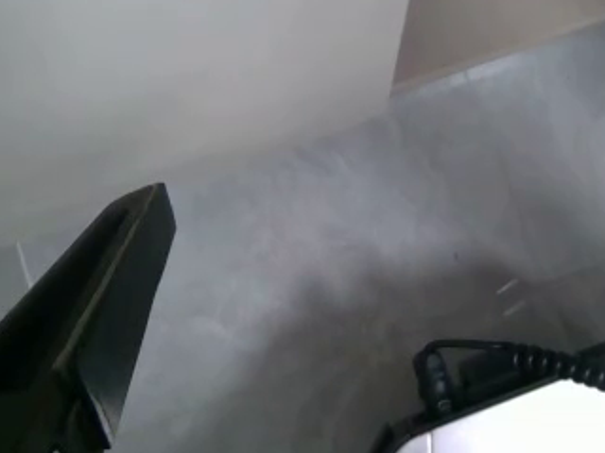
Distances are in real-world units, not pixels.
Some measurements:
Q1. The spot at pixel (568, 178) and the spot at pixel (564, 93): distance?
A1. 0.103 m

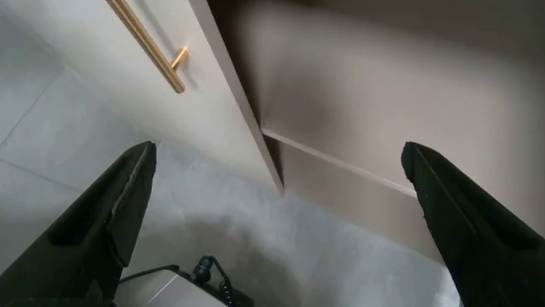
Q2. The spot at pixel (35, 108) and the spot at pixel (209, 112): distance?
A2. 0.410 m

